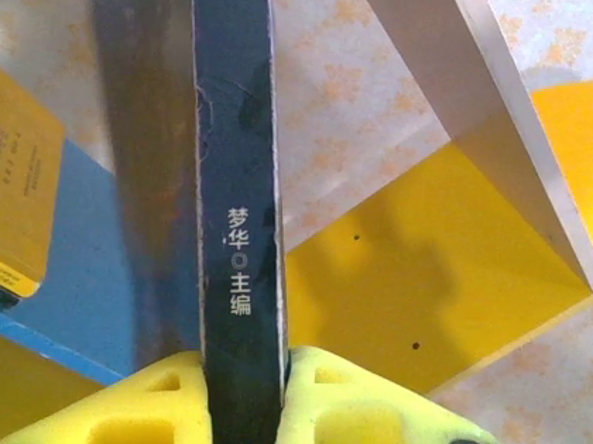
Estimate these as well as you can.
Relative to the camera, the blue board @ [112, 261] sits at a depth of 14.5 inches.
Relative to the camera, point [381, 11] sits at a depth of 15.8 inches.
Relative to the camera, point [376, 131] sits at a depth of 27.4 inches.
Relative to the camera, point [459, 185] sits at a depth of 20.0 inches.
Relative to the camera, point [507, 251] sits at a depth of 17.7 inches.
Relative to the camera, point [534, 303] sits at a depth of 16.4 inches.
